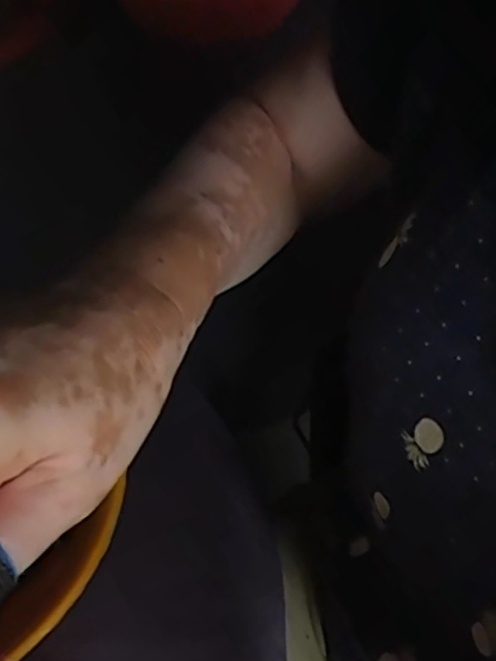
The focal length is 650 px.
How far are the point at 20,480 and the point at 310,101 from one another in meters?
0.231

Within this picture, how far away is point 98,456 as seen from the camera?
0.568 ft

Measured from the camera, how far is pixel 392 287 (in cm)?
25.7

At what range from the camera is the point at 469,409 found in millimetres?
234

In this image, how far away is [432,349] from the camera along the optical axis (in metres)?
0.240

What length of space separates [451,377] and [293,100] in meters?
0.160

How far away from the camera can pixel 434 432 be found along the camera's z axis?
0.249 m

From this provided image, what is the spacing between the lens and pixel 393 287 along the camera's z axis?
25.7 cm

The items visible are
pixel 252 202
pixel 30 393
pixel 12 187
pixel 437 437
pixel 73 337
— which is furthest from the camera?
pixel 12 187

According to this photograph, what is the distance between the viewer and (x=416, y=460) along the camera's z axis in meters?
0.263

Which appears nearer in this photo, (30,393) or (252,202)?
(30,393)

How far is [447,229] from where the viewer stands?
23.0 centimetres

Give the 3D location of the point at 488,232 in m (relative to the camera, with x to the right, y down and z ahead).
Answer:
(0.077, -0.031, 0.213)

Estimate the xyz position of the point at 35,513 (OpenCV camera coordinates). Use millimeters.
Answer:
(-53, 46, 160)

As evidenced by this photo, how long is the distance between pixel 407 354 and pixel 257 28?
2.049 ft

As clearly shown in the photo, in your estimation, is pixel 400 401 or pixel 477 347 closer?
pixel 477 347

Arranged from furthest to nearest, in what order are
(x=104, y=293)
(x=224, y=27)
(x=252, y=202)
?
(x=224, y=27), (x=252, y=202), (x=104, y=293)

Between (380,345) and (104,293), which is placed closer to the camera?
(104,293)

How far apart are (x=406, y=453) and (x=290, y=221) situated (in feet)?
0.478

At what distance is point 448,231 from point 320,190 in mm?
135

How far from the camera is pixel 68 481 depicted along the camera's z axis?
16.7cm

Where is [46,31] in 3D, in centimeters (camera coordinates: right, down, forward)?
(-26.1, -38.7, 85.5)
